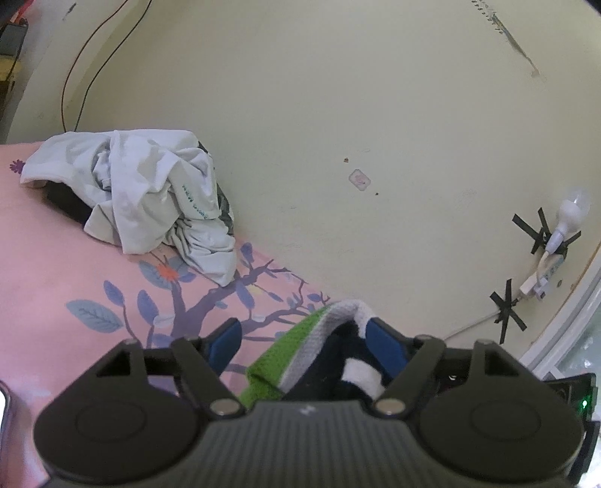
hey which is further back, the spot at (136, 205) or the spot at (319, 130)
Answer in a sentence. I'd go with the spot at (319, 130).
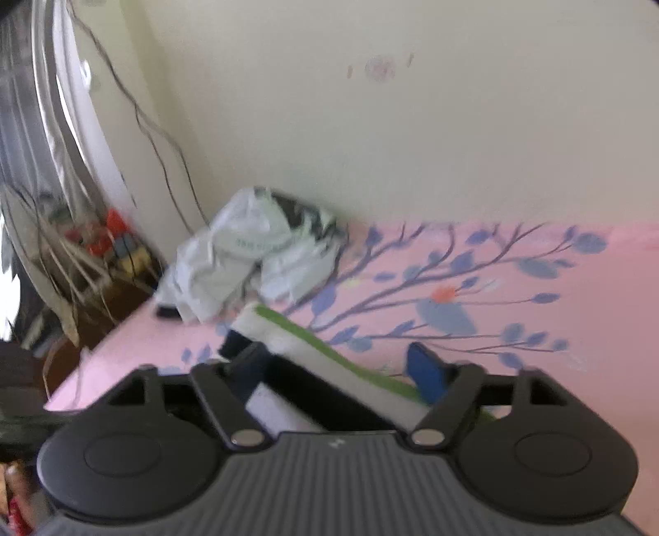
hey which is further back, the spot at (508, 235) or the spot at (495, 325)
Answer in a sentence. I'd go with the spot at (508, 235).
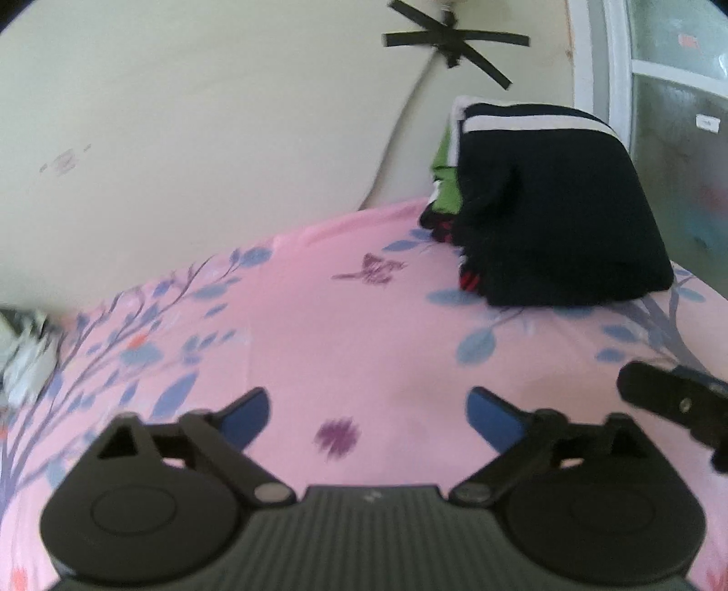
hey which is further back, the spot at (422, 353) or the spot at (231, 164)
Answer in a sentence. I'd go with the spot at (231, 164).
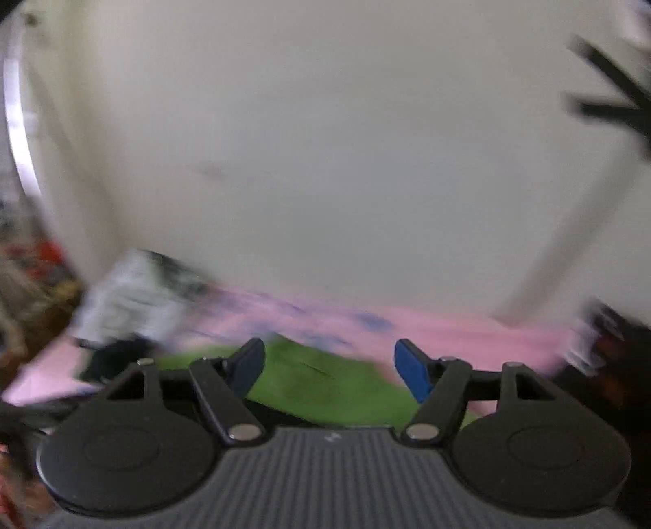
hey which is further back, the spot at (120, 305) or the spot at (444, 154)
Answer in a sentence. I'd go with the spot at (120, 305).
